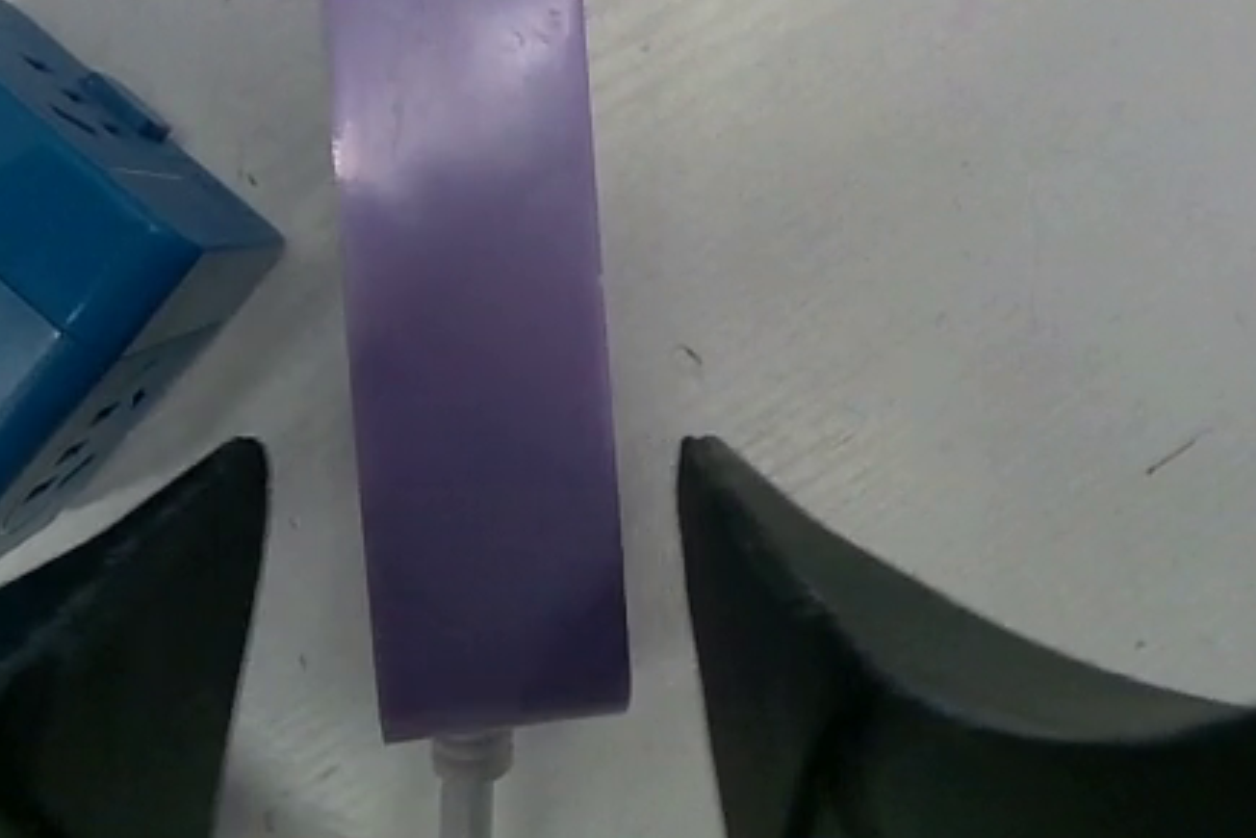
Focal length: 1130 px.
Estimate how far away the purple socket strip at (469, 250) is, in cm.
12.8
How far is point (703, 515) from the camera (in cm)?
12.4
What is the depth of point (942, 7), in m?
0.180
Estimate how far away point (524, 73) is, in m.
0.129
